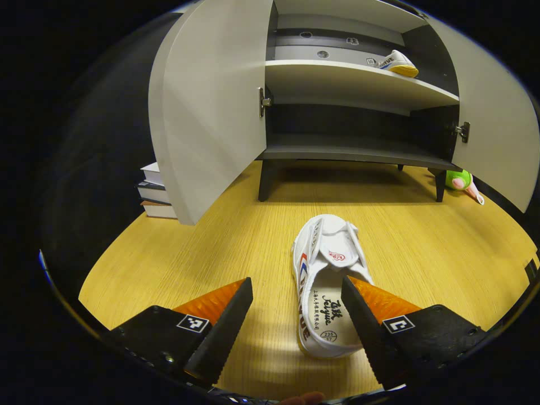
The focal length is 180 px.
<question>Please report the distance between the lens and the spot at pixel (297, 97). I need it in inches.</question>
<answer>Close to 18 inches.</answer>
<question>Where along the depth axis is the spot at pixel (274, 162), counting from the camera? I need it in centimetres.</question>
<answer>The spot at pixel (274, 162) sits about 35 centimetres away.</answer>
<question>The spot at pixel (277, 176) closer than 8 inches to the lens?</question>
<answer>No.</answer>
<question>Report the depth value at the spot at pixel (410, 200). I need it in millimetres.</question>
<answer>Somewhere near 329 millimetres.</answer>
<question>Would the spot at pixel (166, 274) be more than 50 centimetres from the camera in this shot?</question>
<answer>No.</answer>
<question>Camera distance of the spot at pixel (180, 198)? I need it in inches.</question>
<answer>Roughly 5 inches.</answer>
